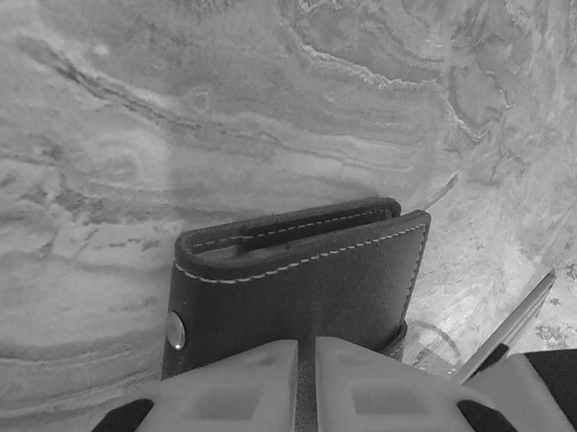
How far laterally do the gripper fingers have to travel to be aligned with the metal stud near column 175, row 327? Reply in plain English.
To line the gripper up with the metal stud near column 175, row 327, it needs to move 2.4 centimeters left.

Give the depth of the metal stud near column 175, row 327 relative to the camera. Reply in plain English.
The distance from the camera to the metal stud near column 175, row 327 is 7.5 centimeters.

